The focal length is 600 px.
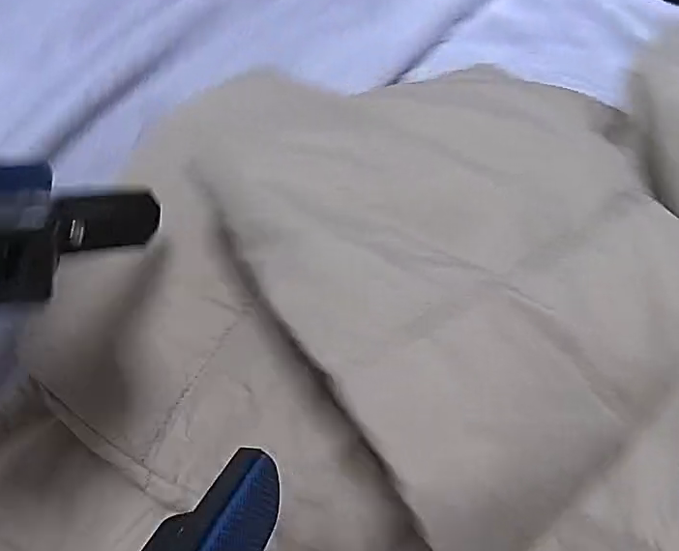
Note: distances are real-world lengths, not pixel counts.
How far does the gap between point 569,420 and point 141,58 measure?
0.941 ft

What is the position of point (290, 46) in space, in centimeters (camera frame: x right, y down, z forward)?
(-3.1, -12.2, 30.8)

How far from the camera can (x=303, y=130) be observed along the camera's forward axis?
0.231m

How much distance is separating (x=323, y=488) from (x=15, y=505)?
0.384ft

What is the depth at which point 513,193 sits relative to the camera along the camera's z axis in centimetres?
20.8

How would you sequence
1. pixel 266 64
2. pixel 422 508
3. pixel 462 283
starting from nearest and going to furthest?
pixel 422 508
pixel 462 283
pixel 266 64

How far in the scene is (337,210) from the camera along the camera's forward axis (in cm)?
21.0

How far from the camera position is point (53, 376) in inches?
7.81

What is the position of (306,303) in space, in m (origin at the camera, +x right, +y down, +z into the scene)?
(-0.011, 0.009, 0.192)

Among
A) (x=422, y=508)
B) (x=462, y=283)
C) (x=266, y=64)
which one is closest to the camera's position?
(x=422, y=508)

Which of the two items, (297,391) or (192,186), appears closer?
(297,391)

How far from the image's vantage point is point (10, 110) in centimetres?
31.1

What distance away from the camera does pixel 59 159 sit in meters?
0.287

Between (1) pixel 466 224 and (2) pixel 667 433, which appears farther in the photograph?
(1) pixel 466 224

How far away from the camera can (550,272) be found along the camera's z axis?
0.189m

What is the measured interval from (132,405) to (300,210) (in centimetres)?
8.8

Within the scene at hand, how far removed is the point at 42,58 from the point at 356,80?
215 mm

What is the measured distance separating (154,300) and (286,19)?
195 mm

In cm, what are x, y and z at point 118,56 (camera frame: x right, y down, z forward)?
(-13.1, -12.2, 31.0)

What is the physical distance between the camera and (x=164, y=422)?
180 millimetres

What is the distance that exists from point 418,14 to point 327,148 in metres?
0.139

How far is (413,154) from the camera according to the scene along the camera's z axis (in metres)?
0.223

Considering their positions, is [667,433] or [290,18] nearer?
[667,433]
